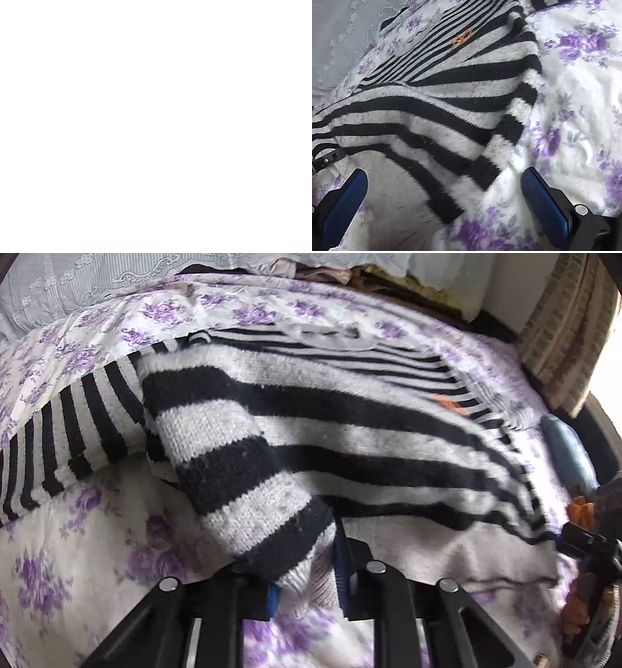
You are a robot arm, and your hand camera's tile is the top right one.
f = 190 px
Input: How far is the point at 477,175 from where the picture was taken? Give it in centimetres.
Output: 11.1
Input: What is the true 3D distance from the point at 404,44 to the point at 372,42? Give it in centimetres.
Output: 24.7
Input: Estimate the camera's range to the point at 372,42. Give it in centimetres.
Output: 47.4
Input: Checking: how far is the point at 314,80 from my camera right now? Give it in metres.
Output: 0.809
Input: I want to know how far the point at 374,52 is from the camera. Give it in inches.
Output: 16.6
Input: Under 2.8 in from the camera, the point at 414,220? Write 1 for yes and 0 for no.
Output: 0
